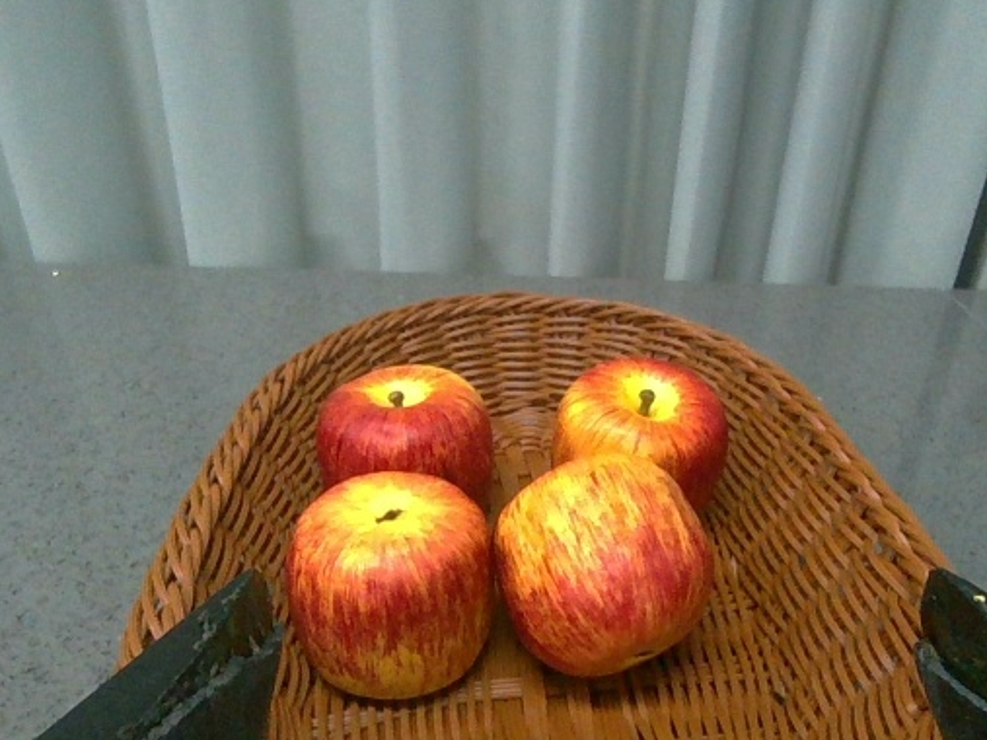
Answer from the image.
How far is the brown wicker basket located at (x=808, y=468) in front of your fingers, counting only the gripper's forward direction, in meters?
about 0.174 m

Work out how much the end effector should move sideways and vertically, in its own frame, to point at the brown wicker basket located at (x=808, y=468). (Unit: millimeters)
right 107 mm; down 99 mm

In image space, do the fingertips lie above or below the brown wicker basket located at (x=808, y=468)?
below

